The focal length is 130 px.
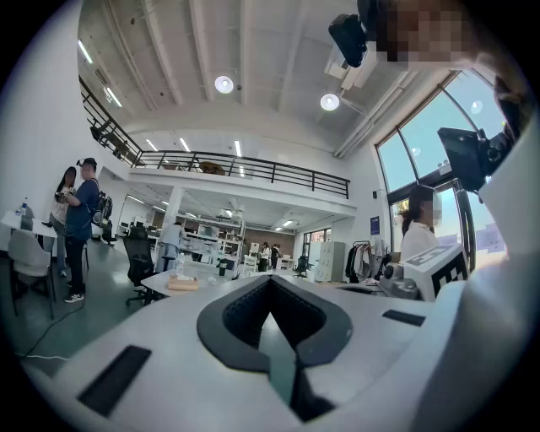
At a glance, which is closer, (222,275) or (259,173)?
(222,275)

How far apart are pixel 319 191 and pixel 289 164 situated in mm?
1267

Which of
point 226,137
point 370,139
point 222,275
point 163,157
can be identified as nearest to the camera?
point 222,275

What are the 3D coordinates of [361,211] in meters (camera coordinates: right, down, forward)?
(2.675, -0.072, 3.201)

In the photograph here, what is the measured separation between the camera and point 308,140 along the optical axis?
4.10 meters

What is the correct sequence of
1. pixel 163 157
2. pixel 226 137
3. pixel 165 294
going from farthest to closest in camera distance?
pixel 226 137 → pixel 163 157 → pixel 165 294

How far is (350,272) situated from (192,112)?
7.58 meters

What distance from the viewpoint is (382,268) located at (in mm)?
1985

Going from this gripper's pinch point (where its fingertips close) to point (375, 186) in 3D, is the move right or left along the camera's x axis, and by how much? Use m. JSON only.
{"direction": "right", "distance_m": 2.814}

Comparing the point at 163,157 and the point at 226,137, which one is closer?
the point at 163,157

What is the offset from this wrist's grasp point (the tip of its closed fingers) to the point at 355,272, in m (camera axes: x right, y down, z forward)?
(1.934, 1.273, 2.265)

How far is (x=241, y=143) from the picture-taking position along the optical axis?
542.0cm

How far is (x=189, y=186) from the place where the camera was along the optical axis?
3.10m

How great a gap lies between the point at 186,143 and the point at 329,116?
21.767ft

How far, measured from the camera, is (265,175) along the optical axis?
3664mm

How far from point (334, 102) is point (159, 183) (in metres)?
5.40

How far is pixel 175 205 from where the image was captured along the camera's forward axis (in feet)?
9.87

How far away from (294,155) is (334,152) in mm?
1661

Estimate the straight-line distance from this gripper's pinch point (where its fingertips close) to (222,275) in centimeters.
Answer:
153.9

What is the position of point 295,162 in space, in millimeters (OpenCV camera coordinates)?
(874, -1679, 3925)

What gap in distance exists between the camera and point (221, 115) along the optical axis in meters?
3.96

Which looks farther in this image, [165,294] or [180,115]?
[180,115]

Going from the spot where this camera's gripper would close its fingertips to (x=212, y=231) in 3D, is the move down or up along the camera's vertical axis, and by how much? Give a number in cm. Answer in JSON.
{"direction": "down", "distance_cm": 40.7}

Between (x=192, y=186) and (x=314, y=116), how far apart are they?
485.7cm

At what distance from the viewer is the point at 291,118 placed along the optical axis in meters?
4.12

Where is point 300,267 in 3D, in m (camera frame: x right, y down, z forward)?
(1.618, 2.746, 6.056)

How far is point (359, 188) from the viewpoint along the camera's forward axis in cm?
339.8
